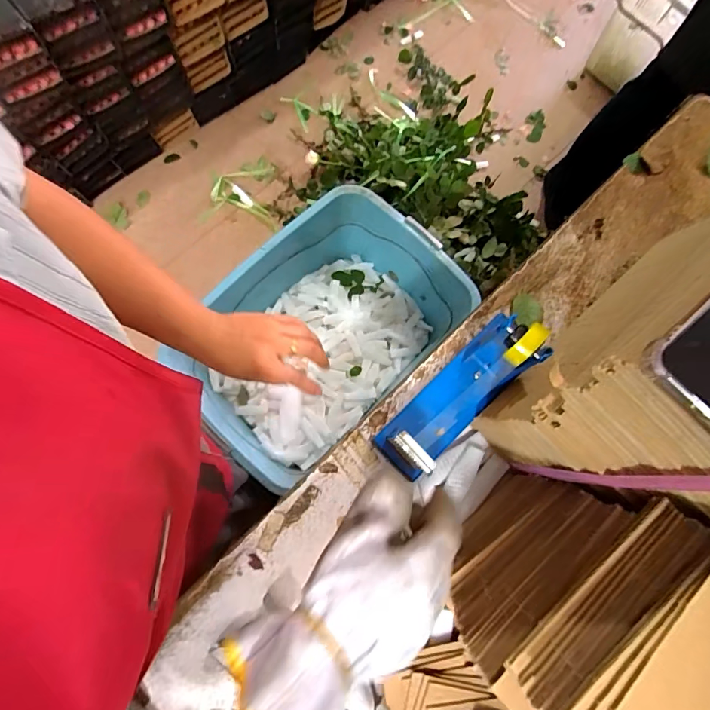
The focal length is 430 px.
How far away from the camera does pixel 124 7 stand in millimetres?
1025

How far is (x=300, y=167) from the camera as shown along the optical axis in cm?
151.6

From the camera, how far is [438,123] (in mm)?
1519

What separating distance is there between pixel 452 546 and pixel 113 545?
0.711 feet

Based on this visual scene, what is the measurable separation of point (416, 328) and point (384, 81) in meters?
1.138

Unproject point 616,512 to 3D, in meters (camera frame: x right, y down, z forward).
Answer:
(0.174, 0.104, 0.282)

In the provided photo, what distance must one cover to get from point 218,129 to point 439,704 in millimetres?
1733

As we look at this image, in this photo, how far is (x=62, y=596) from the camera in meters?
0.153

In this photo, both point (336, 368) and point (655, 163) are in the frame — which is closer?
point (655, 163)

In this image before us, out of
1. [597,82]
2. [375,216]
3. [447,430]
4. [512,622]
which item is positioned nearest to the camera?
[512,622]

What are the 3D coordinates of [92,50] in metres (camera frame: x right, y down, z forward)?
(-0.649, -0.753, 1.050)

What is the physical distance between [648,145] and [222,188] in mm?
1293

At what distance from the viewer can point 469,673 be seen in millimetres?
388

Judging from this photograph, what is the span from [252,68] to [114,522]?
1757 millimetres

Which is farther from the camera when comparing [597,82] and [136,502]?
[597,82]

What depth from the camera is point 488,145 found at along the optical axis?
1593 mm

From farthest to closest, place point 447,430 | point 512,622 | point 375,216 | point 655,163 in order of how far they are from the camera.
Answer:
point 375,216 > point 655,163 > point 447,430 > point 512,622

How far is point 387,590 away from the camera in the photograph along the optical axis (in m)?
0.262

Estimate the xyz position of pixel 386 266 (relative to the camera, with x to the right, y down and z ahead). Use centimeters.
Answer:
(9.1, -25.8, 123.6)

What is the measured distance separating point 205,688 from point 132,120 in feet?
4.843

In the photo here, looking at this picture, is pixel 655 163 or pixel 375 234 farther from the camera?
pixel 375 234

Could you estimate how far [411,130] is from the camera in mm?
1518

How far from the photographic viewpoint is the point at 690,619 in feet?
0.689
